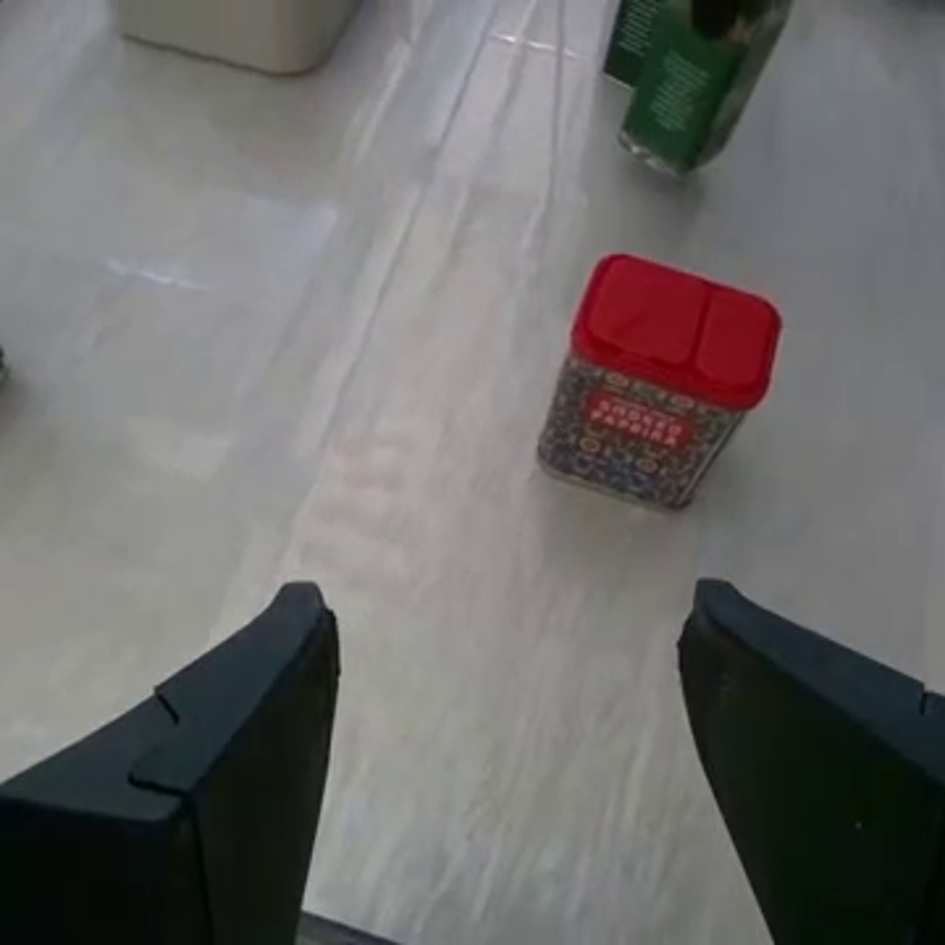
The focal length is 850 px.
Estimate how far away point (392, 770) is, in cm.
28.4
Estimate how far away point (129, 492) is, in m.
0.33
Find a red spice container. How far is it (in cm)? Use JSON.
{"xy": [668, 366], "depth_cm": 27.6}
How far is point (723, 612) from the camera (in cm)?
9.5
